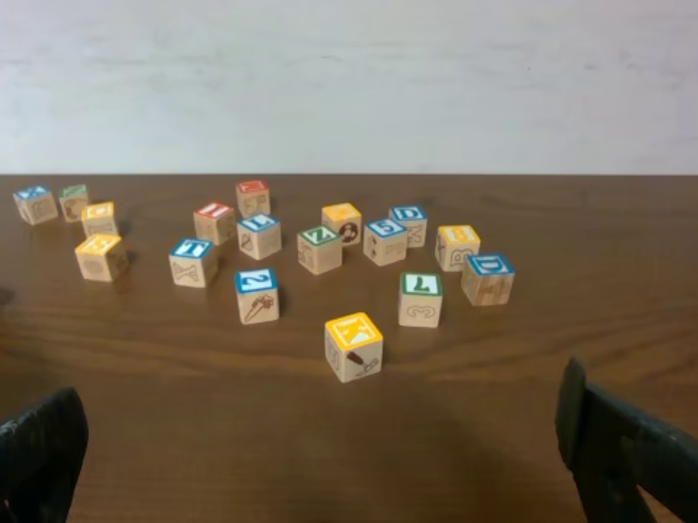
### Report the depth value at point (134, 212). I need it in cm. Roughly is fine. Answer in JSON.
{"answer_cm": 51}

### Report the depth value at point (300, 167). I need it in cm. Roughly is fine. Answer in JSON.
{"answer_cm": 61}

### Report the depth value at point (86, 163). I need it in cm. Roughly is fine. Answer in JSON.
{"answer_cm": 60}

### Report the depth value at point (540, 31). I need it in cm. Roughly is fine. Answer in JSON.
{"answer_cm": 53}

